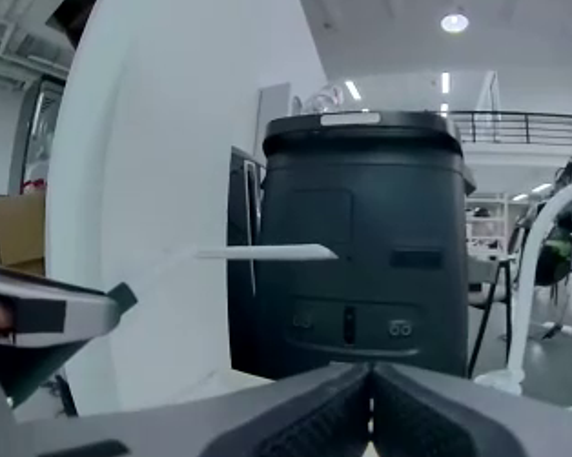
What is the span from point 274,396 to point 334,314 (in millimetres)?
557

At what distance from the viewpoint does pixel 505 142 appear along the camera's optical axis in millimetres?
4111

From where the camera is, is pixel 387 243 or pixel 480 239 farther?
pixel 480 239

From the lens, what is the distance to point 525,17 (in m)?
3.01

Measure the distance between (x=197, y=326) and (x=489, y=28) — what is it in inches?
255.17

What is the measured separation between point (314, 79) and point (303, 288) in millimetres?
2934

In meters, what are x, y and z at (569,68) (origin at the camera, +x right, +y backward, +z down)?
(5.516, -3.160, -3.477)

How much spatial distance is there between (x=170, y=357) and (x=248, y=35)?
628mm

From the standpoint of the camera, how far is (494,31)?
360.5 cm

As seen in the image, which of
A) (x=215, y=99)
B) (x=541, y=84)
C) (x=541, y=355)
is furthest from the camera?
(x=541, y=84)

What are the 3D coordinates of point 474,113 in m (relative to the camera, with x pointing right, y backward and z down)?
(3.708, -4.452, -2.431)

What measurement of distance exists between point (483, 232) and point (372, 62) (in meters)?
4.25

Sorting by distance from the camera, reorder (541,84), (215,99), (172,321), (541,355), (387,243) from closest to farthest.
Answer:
(172,321) < (215,99) < (387,243) < (541,355) < (541,84)

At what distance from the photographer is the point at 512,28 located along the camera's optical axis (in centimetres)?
336.2

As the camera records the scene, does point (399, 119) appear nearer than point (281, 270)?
Yes

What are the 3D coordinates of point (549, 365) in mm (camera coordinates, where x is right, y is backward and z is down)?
(1435, -1001, 833)

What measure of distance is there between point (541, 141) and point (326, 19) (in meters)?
5.13

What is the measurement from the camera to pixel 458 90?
14.872 ft

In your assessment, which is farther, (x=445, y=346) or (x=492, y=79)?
(x=492, y=79)

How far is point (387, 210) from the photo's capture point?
22.28 inches

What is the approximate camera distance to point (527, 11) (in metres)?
2.89

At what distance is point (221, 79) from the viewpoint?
0.50 meters

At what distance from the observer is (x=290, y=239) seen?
0.66m
